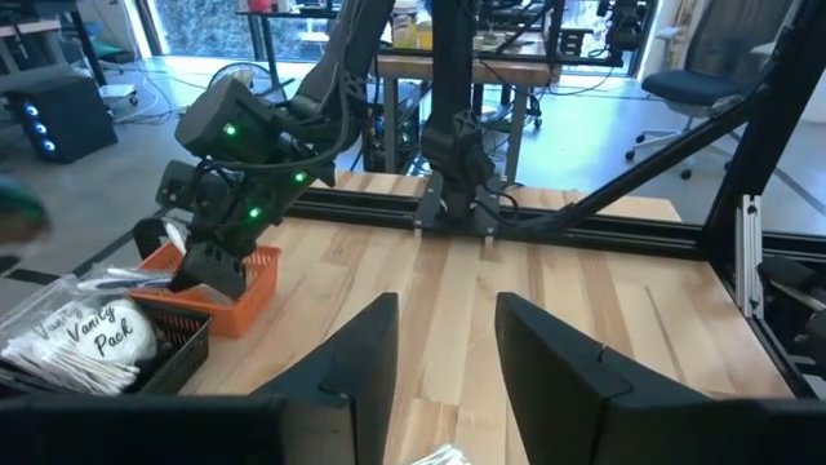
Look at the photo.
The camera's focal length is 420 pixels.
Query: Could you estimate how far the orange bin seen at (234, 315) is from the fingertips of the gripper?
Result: 39.4 centimeters
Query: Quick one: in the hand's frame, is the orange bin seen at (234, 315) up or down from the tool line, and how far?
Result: down by 17.4 centimeters
